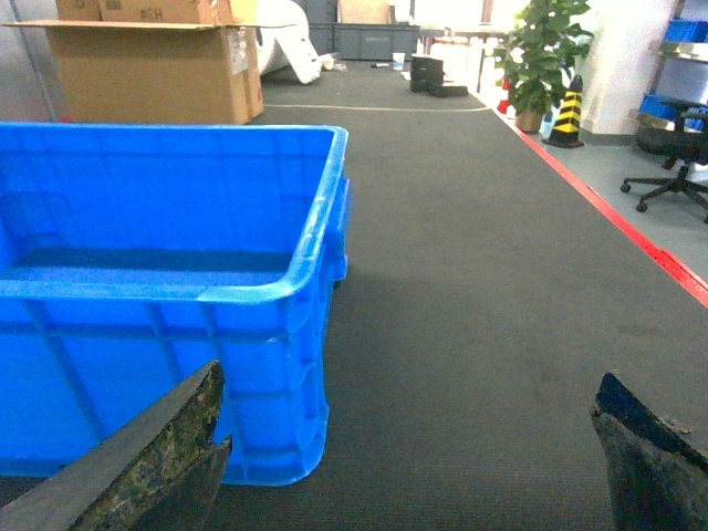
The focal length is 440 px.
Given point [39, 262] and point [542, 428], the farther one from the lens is point [39, 262].
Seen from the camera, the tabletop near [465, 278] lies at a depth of 543 mm.
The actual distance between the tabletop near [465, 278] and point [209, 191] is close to 322 mm.
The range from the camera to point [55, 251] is 551 mm.
